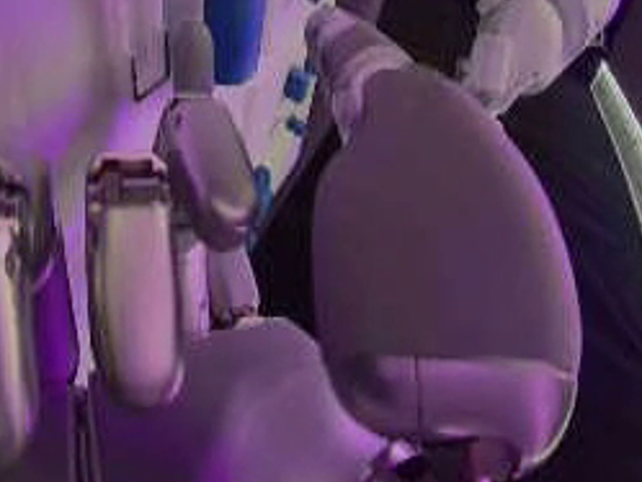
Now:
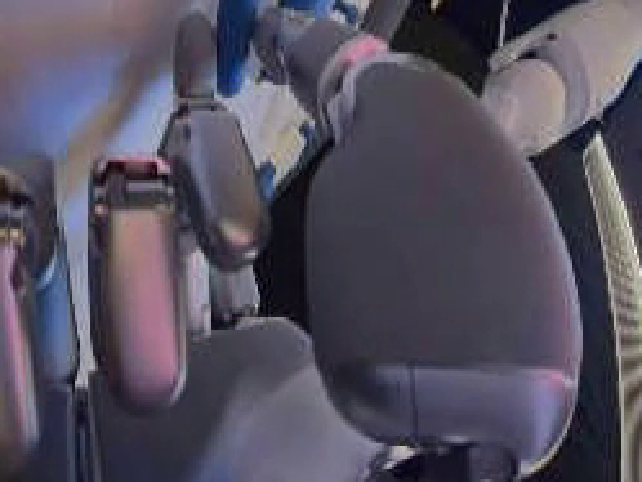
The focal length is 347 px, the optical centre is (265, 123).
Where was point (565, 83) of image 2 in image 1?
[559, 11]
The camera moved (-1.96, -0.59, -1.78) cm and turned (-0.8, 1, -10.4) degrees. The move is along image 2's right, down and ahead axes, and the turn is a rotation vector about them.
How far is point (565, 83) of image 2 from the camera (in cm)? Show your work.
Same point in image 1: (559, 11)
Lens distortion: too large to triangulate
Estimated depth ≈ 29.4 cm
